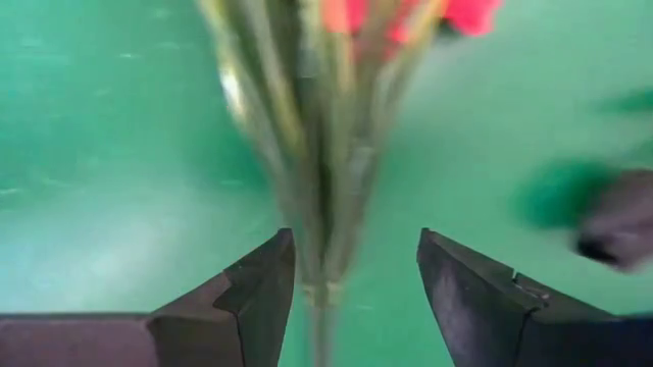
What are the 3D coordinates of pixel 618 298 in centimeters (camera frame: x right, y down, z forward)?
(16.8, 6.5, 19.0)

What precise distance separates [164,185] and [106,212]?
26mm

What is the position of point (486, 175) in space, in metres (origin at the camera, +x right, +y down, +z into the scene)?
(0.073, -0.005, 0.153)

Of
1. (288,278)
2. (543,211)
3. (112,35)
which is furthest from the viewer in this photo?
(543,211)

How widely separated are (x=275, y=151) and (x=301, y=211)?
25 millimetres

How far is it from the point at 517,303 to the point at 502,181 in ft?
0.35

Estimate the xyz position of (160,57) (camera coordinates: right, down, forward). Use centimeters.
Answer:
(-6.1, -4.7, 11.8)

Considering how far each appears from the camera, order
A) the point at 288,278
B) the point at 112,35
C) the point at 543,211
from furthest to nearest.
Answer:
the point at 543,211
the point at 112,35
the point at 288,278

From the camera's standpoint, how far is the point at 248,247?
144mm

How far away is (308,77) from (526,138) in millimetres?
106

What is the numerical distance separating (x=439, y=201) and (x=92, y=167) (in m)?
0.14

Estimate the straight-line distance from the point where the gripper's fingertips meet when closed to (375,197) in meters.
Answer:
0.04

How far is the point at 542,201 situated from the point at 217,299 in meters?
0.16

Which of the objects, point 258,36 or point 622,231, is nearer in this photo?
point 258,36

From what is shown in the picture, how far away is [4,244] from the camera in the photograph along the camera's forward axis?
0.13 meters

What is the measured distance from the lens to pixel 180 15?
0.11 m

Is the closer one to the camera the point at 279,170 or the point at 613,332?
the point at 613,332

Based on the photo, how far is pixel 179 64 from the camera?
120 millimetres

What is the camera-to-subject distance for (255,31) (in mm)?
102

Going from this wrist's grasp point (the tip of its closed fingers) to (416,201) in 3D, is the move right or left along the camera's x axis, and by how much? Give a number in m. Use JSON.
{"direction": "right", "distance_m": 0.030}

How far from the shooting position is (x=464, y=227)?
0.525ft

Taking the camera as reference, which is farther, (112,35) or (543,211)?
(543,211)

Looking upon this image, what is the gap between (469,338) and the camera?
76 mm

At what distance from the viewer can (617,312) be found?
0.19 m

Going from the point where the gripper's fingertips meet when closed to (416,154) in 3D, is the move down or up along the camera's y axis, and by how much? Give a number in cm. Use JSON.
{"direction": "up", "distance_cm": 3.3}

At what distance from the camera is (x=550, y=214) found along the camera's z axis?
0.16 m

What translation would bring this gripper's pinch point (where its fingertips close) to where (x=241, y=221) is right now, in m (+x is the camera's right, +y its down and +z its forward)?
(-0.048, -0.004, 0.031)
